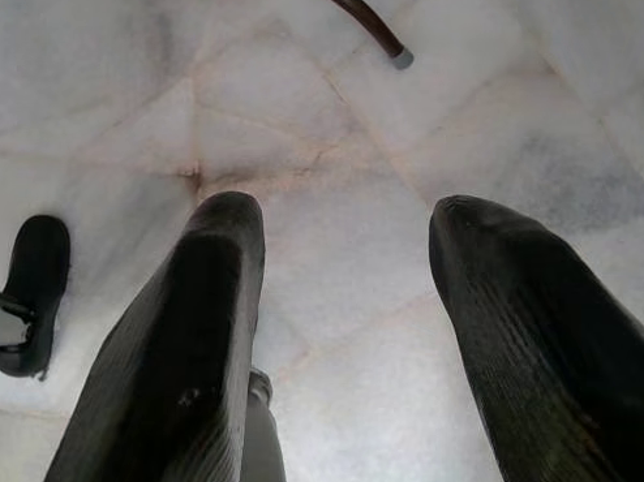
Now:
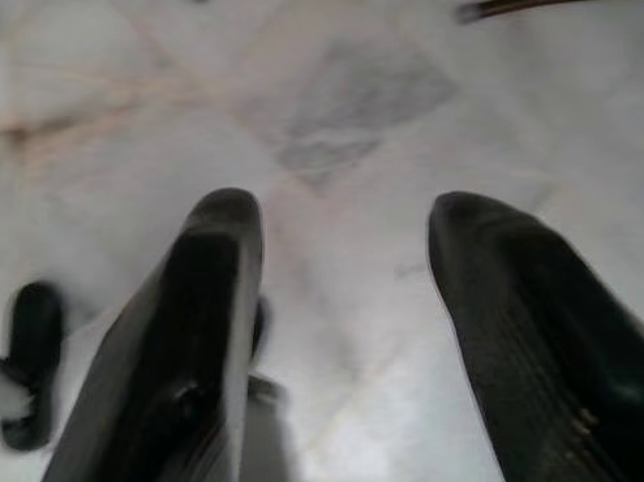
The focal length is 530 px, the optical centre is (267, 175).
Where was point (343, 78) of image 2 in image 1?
[542, 174]
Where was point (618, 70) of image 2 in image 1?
out of view
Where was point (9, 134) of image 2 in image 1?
[186, 179]
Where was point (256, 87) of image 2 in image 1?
[451, 170]
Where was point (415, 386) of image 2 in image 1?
out of view
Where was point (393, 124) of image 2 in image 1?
[589, 231]
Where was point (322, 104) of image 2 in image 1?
[518, 199]
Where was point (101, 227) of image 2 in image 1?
[276, 295]
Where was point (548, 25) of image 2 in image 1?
out of view
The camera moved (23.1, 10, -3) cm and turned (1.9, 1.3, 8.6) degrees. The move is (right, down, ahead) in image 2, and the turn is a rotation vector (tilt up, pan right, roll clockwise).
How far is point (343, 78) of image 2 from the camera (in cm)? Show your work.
In image 1: (542, 174)
Lens distortion: small
Corrected for the turn = (542, 174) rotated by (-1.9, -1.3, -8.6) degrees = (525, 152)
Parallax in x = 525 - 343 = 182 px
Pixels from centre = 525 - 267 = 258 px
Depth = (focal length · move right - pixels from centre · move ahead) / parallax = (530 · 23.1 - 258 · (-3)) / 182 = (12243 - (-774)) / 182 = 13017 / 182 = 71.5 cm
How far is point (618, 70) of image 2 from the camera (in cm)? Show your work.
In image 1: out of view, so can't triangulate
Depth ≈ 82.0 cm
